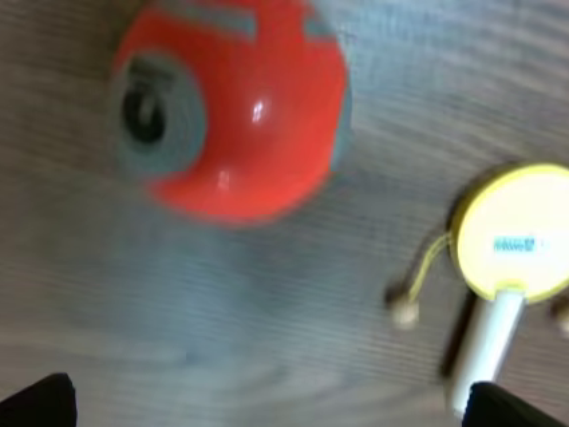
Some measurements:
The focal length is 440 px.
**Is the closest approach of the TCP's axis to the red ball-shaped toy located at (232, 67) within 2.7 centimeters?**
No.

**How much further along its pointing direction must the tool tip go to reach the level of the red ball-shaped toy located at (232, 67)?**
Estimated 0.7 inches.

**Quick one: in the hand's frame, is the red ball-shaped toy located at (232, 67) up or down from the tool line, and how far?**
The gripper should go 2.6 inches up.

